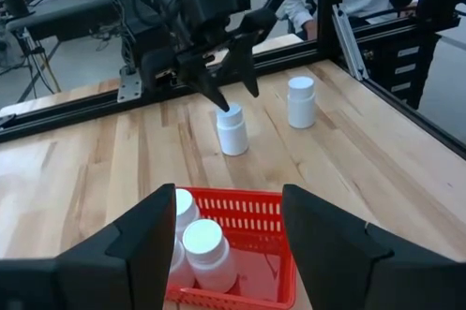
What's the depth to the standing bottle?

480 mm

Does the end effector have to travel left to line up with the standing bottle? (yes/no)

no

